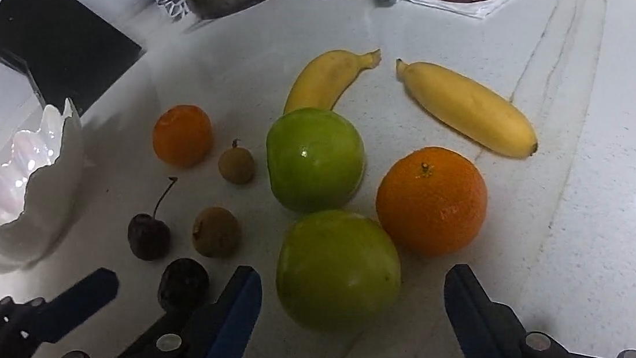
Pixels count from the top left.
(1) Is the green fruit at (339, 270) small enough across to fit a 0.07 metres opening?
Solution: Yes
